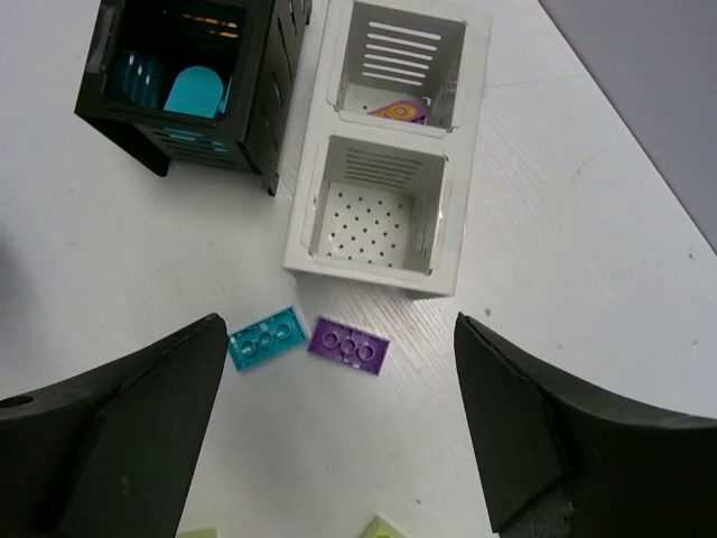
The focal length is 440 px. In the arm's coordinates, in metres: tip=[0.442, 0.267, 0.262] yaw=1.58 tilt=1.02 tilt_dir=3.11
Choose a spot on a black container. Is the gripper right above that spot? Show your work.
Black container: pixel (146, 39)
Going straight down, the gripper lands at: (333, 329)
Gap right in the picture ≈ -0.135 m
Gap up in the picture ≈ 0.197 m
Picture right, in the arm's axes = (cos(yaw), sin(yaw)) = (cos(1.58), sin(1.58)) = (-0.009, 1.000)
Picture up, in the arm's axes = (-sin(yaw), cos(yaw)) = (-1.000, -0.009)
Move = gap right × picture right + gap up × picture up = -0.135 × (-0.009, 1.000) + 0.197 × (-1.000, -0.009) = (-0.196, -0.137) m
New position = tip + move = (0.442, 0.267) + (-0.196, -0.137) = (0.246, 0.130) m
Distance to move = √((-0.196)² + (-0.137)²) = 0.239 m
Lined up (within 0.02 m)? 0.239 ≥ 0.02, so no
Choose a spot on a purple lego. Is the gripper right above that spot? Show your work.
Purple lego: pixel (340, 342)
Going straight down, the gripper lands at: (333, 329)
Gap right in the picture ≈ 0.006 m
Gap up in the picture ≈ -0.011 m
Picture right, in the arm's axes = (cos(yaw), sin(yaw)) = (cos(1.58), sin(1.58)) = (-0.009, 1.000)
Picture up, in the arm's axes = (-sin(yaw), cos(yaw)) = (-1.000, -0.009)
Move = gap right × picture right + gap up × picture up = 0.006 × (-0.009, 1.000) + (-0.011) × (-1.000, -0.009) = (0.011, 0.006) m
New position = tip + move = (0.442, 0.267) + (0.011, 0.006) = (0.453, 0.273) m
Distance to move = √(0.011² + 0.006²) = 0.013 m
Lined up (within 0.02 m)? 0.013 < 0.02, so yes
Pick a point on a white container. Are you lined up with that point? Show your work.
White container: pixel (382, 193)
Going straight down, the gripper lands at: (333, 329)
Gap right in the picture ≈ 0.040 m
Gap up in the picture ≈ 0.117 m
Picture right, in the arm's axes = (cos(yaw), sin(yaw)) = (cos(1.58), sin(1.58)) = (-0.009, 1.000)
Picture up, in the arm's axes = (-sin(yaw), cos(yaw)) = (-1.000, -0.009)
Move = gap right × picture right + gap up × picture up = 0.040 × (-0.009, 1.000) + 0.117 × (-1.000, -0.009) = (-0.117, 0.039) m
New position = tip + move = (0.442, 0.267) + (-0.117, 0.039) = (0.325, 0.306) m
Distance to move = √((-0.117)² + 0.039²) = 0.123 m
Lined up (within 0.02 m)? 0.123 ≥ 0.02, so no
